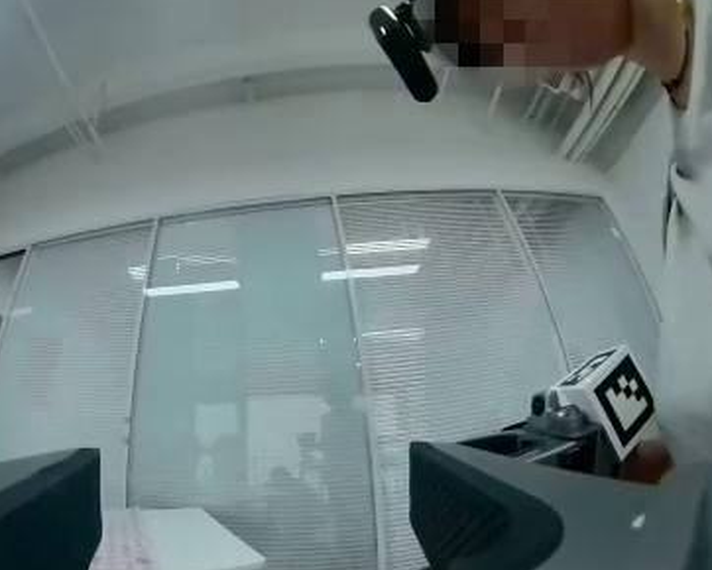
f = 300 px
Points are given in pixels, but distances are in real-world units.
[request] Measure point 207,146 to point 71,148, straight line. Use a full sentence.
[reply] Taking depth into account, point 207,146 and point 71,148 are 1.49 m apart.
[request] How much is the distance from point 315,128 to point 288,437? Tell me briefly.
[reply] distance from point 315,128 to point 288,437 is roughly 2.02 m
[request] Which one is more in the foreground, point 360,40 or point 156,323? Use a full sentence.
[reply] Checking point 360,40 against point 156,323, the one with less depth is point 156,323.
